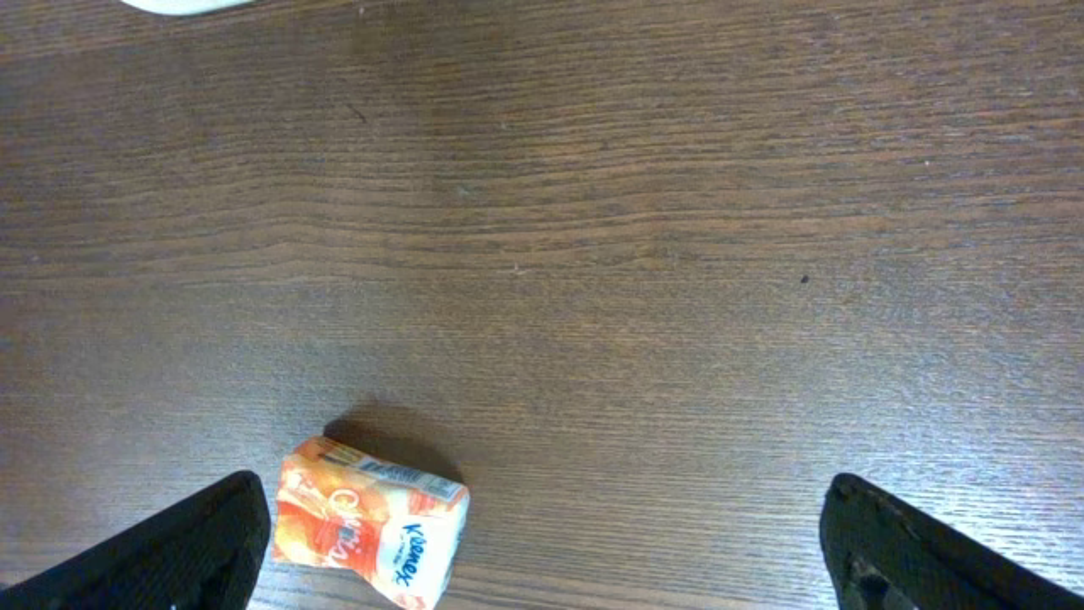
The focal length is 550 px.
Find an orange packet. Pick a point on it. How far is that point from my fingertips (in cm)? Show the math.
Where the fingertips would meet: at (535, 504), depth ≈ 9.5 cm
Orange packet: at (370, 514), depth ≈ 21.6 cm
Ahead = object depth - fingertip depth = 21.6 - 9.5 = 12.1 cm
Right of the fingertips ≈ -6.6 cm
Down from the fingertips ≈ 4.8 cm
Distance = sqrt(ahead^2 + right^2 + down^2) = sqrt(12.1^2 + (-6.6)^2 + 4.8^2) = 14.6 cm
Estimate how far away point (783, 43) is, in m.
0.185
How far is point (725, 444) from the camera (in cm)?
20.9
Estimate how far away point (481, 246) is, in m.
0.218
